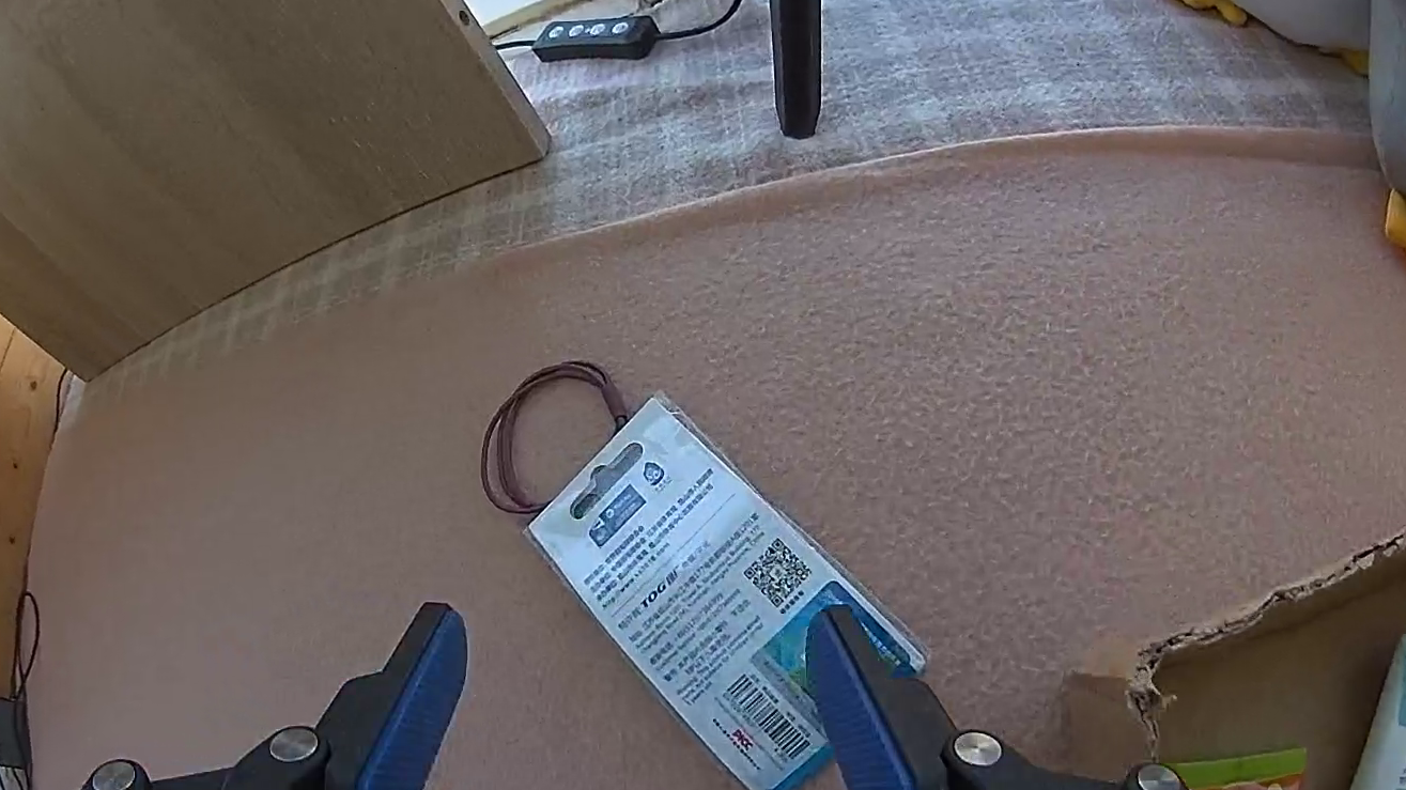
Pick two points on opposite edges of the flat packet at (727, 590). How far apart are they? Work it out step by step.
Actual span ~ 5.7 cm
Opposite edges: (643, 675), (795, 524)
Span in the image = sqrt((795 - 643)**2 + (675 - 524)**2) = 214 px
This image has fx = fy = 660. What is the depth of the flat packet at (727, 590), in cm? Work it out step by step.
Depth = focal length * actual span / span in the image = 660 * 5.7 / 214 = 17.6 cm
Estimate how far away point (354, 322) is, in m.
0.289
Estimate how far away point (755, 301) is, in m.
0.201
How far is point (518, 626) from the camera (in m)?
0.198
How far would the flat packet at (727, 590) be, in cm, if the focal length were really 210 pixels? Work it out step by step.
Depth = focal length * actual span / span in the image = 210 * 5.7 / 214 = 5.6 cm
